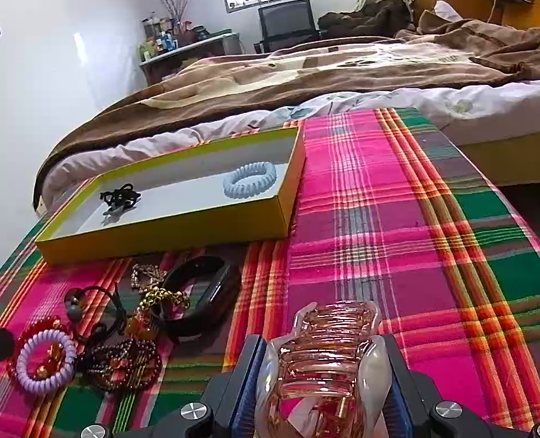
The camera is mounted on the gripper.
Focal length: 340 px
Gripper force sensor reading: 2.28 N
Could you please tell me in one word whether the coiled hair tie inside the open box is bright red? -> Blue.
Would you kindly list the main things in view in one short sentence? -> I can see a gripper, a table with an open box, hair ties, bracelets and a black band, with a bed and a chair behind.
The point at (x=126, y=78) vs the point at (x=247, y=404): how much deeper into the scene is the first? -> Relative to the camera, the point at (x=126, y=78) is deeper than the point at (x=247, y=404) by 2.230m.
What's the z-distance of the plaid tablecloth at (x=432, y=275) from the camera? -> The plaid tablecloth at (x=432, y=275) lies at roughly 0.184m from the camera.
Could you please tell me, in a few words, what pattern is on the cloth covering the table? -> A colourful plaid pattern.
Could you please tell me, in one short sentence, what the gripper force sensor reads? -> The gripper force sensor reads 2.28 N.
